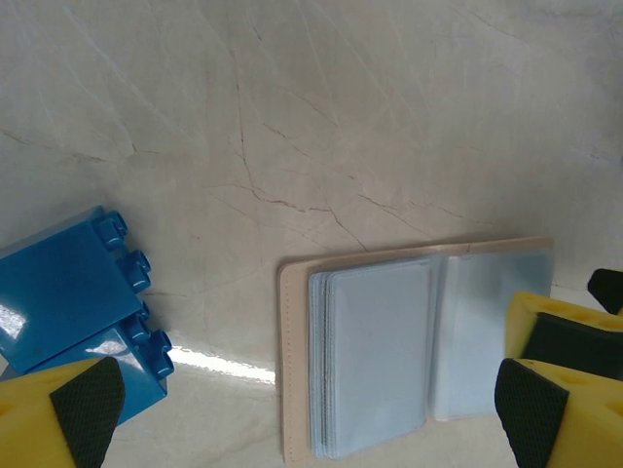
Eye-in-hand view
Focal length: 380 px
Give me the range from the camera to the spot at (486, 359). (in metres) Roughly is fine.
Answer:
~0.21 metres
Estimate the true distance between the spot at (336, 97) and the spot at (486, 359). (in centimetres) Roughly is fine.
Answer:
~16 centimetres
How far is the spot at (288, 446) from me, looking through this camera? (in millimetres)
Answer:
~189 millimetres
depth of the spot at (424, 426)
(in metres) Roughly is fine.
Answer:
~0.22 metres
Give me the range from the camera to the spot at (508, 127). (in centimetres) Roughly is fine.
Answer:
~20 centimetres
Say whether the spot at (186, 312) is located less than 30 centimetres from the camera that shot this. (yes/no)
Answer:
Yes
